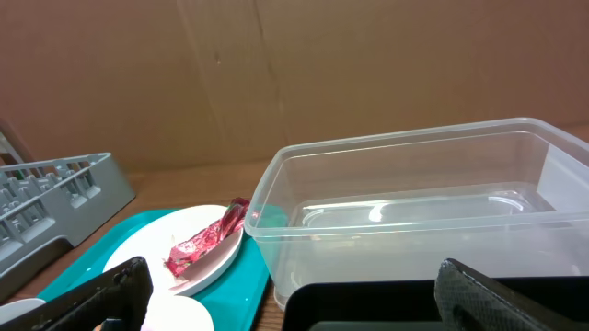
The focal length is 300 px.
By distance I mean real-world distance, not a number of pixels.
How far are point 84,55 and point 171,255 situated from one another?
53.5 cm

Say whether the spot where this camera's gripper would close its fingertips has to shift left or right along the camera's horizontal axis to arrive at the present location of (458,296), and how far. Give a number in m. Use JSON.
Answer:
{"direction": "right", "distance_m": 0.047}

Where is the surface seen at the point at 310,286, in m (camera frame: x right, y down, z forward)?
(0.017, 0.111, 0.269)

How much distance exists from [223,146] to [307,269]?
458mm

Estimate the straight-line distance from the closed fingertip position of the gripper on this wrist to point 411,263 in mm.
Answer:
193

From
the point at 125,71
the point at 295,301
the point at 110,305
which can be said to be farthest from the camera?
the point at 125,71

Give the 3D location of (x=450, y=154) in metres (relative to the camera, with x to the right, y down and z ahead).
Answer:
(0.205, -0.013, 0.385)

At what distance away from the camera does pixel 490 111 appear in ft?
1.784

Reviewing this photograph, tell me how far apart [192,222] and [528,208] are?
45.9 centimetres

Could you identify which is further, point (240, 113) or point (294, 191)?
point (240, 113)

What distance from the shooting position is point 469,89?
1.747 ft

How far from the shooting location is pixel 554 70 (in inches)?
19.54

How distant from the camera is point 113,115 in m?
0.697

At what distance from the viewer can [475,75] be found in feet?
1.708

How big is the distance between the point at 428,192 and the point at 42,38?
0.827 m

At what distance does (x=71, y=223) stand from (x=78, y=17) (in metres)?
0.419

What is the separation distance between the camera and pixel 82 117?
0.718 m

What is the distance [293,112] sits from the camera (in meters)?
0.612

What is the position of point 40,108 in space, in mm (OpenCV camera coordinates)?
(-620, -139, 731)

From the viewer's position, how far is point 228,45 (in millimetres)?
572

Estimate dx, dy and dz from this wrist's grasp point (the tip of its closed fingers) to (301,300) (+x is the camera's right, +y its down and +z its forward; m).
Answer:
(0.009, 0.089, 0.177)

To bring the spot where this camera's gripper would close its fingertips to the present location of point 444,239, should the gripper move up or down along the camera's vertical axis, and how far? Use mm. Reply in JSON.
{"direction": "down", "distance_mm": 24}

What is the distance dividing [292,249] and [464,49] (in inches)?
18.36

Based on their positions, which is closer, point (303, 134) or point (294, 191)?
point (294, 191)

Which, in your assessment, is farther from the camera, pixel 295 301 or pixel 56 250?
pixel 56 250

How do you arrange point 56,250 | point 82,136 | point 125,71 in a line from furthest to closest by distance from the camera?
point 82,136 > point 125,71 > point 56,250

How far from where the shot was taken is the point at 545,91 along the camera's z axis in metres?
0.513
